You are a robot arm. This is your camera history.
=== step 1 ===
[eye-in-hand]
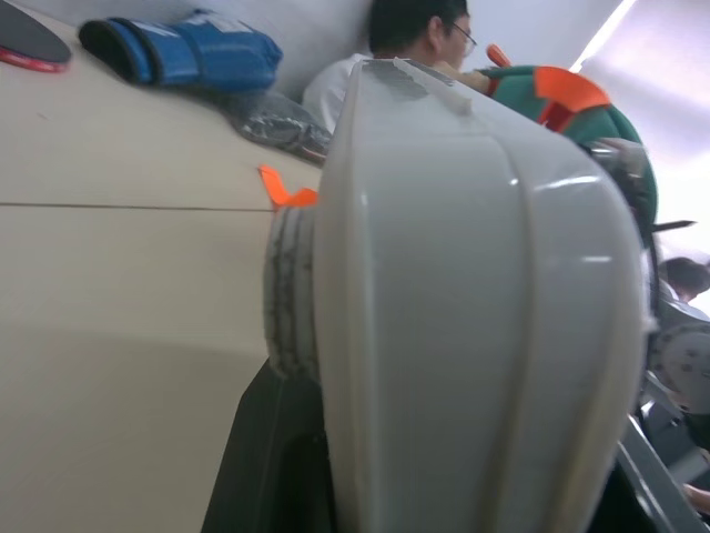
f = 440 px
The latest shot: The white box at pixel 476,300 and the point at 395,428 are 1.8 centimetres apart.
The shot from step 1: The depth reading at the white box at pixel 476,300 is 5.0 centimetres.
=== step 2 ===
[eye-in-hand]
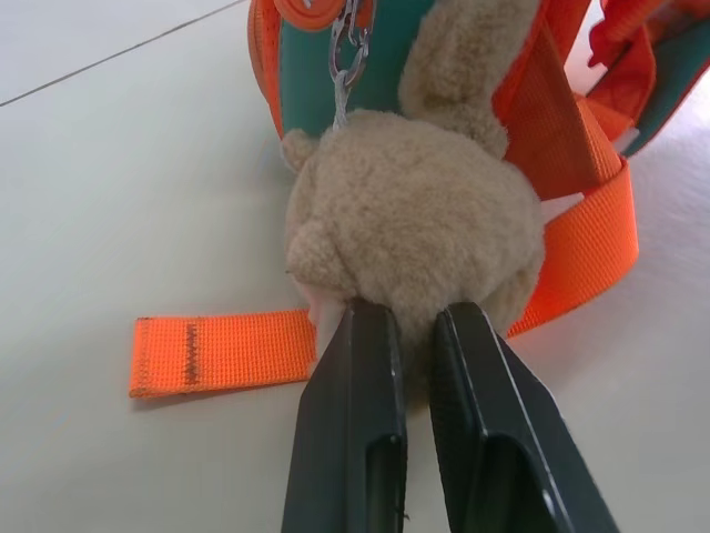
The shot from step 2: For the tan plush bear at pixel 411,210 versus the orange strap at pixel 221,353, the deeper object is the orange strap.
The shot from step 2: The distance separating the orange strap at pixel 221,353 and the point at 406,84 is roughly 9.3 centimetres.
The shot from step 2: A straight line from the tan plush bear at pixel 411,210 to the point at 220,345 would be 8.1 centimetres long.
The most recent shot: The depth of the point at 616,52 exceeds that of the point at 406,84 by 5.1 centimetres.
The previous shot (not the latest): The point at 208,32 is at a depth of 55.2 centimetres.
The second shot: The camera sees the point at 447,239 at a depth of 8.1 centimetres.
